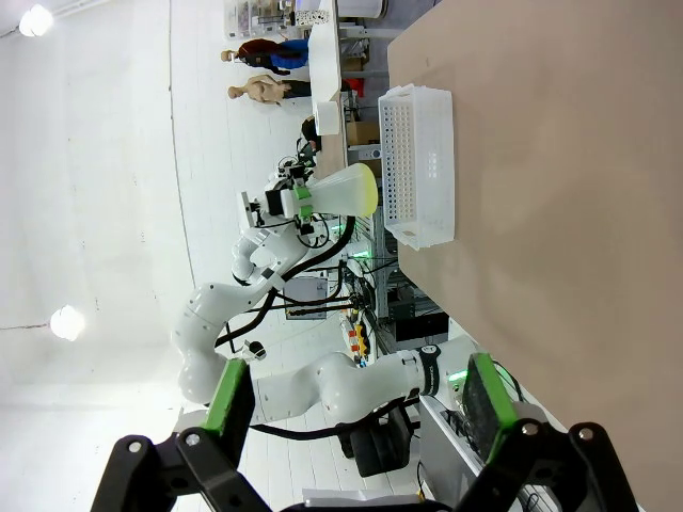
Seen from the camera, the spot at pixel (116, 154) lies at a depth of 370.2 cm.
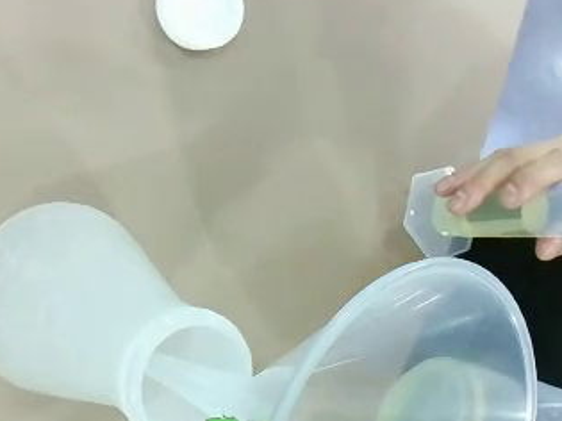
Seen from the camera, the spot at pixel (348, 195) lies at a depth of 46.5 cm.
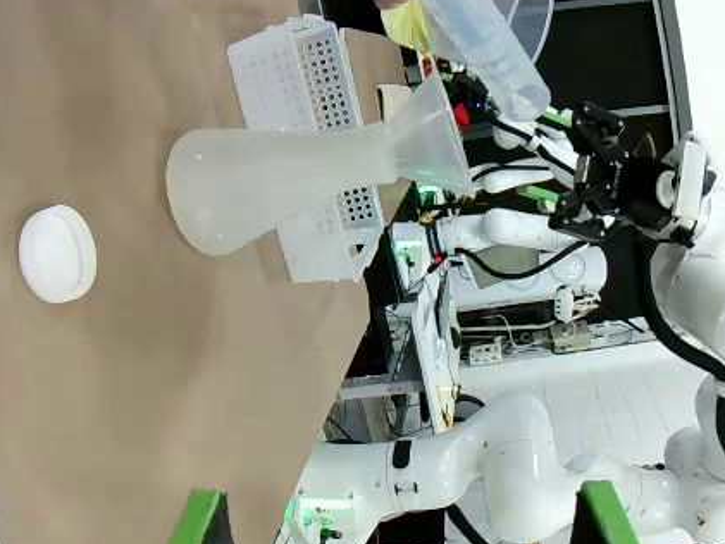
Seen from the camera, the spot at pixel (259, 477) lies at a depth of 52.1 cm.
